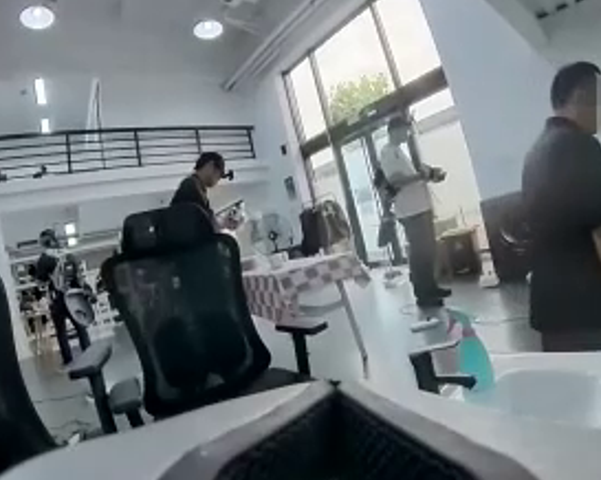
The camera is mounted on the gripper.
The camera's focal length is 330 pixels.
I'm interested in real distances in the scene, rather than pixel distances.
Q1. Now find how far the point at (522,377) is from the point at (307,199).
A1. They're about 569.2 centimeters apart.

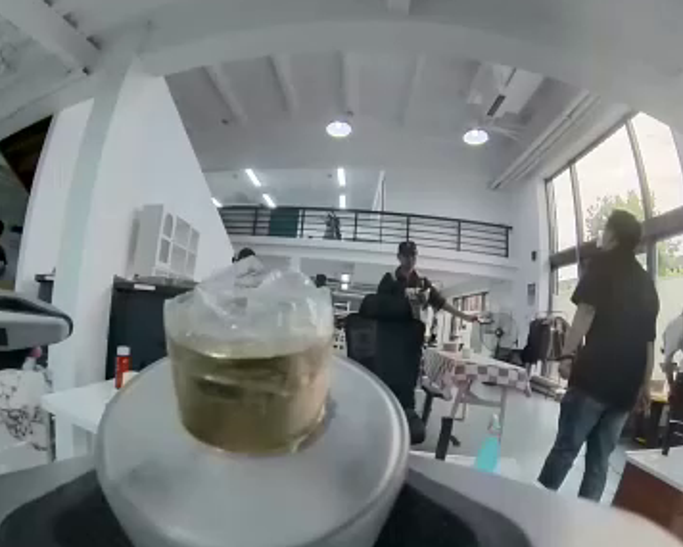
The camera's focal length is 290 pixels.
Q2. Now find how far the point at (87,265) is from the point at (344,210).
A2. They're about 638.7 centimeters apart.

